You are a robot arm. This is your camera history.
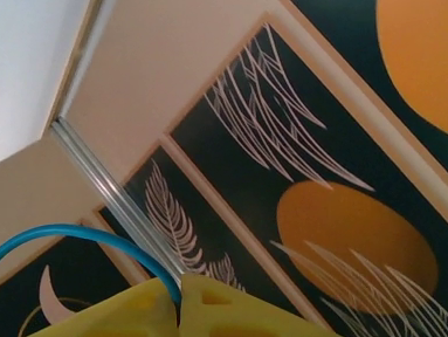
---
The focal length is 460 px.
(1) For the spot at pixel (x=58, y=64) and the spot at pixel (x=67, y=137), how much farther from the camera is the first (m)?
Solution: 2.16
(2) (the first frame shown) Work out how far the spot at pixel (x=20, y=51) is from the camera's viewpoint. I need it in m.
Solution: 2.67
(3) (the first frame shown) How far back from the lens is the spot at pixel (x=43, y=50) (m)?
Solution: 2.84
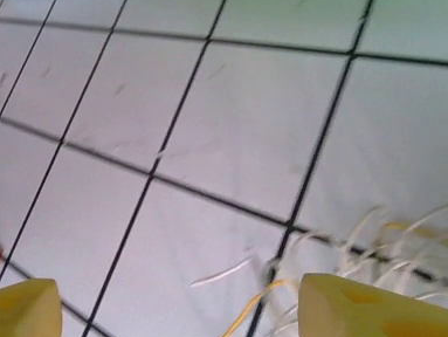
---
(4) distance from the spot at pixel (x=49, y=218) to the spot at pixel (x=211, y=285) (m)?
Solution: 0.15
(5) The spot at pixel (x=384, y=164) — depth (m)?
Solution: 0.23
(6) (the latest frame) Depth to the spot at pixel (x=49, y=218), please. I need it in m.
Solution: 0.33
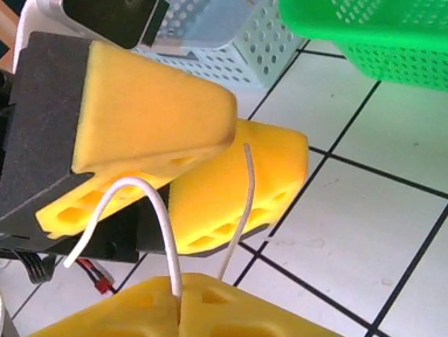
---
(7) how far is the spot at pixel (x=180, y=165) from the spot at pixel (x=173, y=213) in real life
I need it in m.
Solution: 0.05
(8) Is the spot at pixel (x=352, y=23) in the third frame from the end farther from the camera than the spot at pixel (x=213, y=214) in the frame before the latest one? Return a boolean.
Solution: true
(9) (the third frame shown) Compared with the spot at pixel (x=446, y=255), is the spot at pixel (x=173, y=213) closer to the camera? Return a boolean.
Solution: true
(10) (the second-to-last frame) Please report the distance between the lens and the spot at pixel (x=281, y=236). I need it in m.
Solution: 0.25
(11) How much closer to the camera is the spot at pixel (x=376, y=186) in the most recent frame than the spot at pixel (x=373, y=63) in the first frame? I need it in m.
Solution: 0.16
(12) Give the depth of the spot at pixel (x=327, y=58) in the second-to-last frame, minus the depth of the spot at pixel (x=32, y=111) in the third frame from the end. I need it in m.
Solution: -3.21
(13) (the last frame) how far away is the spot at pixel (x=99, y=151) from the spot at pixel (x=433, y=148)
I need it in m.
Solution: 0.30
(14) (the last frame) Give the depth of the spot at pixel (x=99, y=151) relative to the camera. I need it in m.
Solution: 0.10
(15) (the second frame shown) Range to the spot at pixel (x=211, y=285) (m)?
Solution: 0.26
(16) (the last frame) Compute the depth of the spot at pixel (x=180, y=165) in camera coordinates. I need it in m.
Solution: 0.12
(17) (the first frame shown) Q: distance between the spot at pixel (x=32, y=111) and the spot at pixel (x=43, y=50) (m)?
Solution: 0.79
